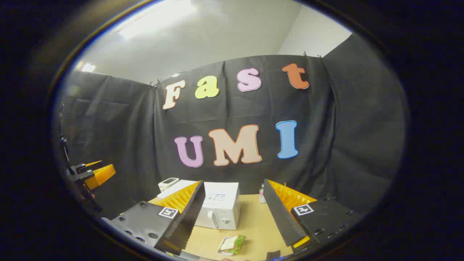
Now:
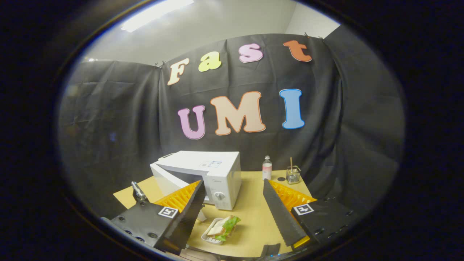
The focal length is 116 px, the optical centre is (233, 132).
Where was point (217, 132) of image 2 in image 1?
[215, 162]
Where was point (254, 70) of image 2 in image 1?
[252, 100]
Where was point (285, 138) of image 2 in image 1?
[280, 167]
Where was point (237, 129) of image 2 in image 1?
[235, 161]
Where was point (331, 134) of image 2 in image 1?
[323, 159]
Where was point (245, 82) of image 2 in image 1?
[243, 114]
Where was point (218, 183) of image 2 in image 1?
[224, 213]
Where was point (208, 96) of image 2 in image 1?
[206, 127]
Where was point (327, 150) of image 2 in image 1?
[319, 173]
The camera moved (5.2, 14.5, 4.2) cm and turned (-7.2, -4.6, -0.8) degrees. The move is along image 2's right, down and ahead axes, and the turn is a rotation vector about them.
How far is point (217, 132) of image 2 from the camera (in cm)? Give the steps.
Match in image 1: (215, 162)
Lens distortion: too large to triangulate
Estimated depth: about 84.6 cm
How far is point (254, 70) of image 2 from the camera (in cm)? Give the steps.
Match in image 1: (252, 100)
Lens distortion: too large to triangulate
Estimated depth: about 70.7 cm
